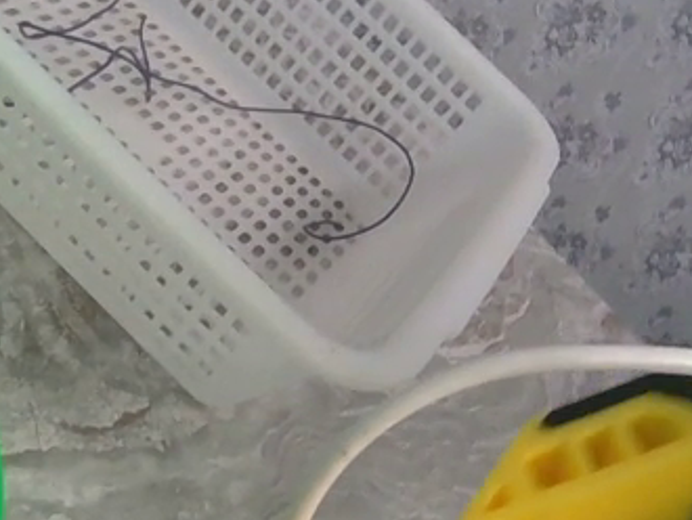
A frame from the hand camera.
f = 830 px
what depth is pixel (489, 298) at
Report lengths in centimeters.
52.3 cm
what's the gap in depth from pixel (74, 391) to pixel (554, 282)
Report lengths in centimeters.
26.2 cm
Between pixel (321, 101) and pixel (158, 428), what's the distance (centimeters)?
23.3 cm
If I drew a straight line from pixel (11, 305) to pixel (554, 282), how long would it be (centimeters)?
37.7 cm
